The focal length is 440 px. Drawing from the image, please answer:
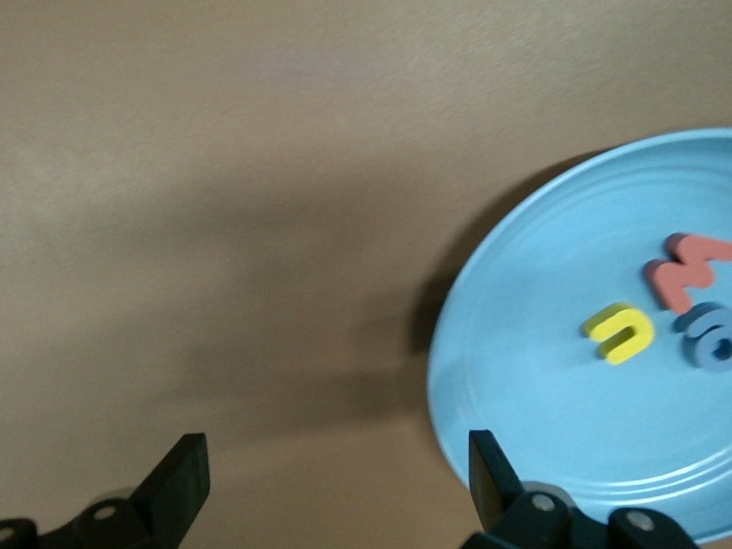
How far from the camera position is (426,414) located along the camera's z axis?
223 mm

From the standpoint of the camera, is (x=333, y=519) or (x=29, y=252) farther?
(x=333, y=519)

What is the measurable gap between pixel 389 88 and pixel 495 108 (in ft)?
0.143

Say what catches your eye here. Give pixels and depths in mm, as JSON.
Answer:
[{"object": "yellow letter", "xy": [620, 332], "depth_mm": 198}]

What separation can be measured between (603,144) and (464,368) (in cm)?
11.2

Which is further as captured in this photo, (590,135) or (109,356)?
(109,356)

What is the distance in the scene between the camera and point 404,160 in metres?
0.185

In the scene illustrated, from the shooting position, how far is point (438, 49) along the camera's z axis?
0.563 feet

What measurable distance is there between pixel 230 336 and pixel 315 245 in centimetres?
6.3

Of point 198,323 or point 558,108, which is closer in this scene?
point 558,108

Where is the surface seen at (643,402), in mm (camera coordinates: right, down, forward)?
(131, 60, 209)

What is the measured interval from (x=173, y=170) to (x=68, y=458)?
0.173 meters

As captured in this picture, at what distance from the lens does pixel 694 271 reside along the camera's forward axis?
18.3cm

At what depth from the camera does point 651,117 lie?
0.579 ft

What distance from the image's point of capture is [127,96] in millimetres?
181

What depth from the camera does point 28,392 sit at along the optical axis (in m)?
0.227

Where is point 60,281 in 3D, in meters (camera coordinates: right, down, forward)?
(-0.146, 0.003, 0.207)

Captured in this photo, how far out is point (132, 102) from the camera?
181mm
